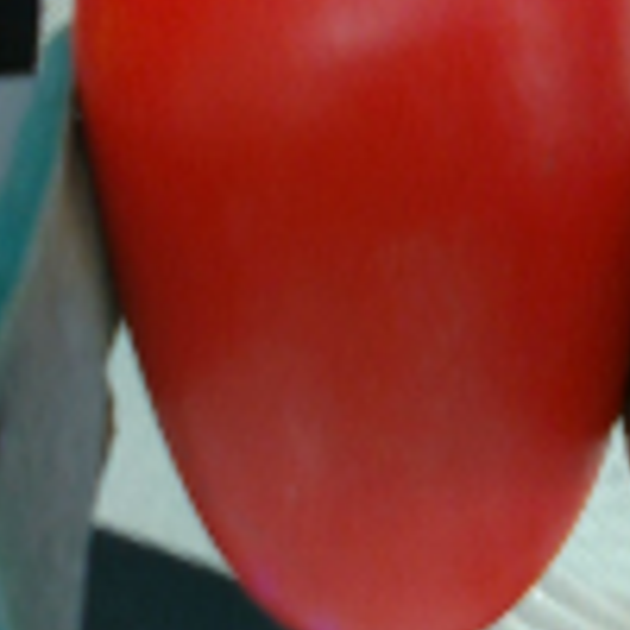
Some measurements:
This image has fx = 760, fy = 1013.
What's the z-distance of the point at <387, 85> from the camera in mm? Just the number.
54
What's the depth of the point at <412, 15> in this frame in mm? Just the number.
53
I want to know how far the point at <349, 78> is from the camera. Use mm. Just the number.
54
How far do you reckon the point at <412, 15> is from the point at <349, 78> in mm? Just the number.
5
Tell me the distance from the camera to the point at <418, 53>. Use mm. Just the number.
54
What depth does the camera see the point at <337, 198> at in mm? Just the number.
57
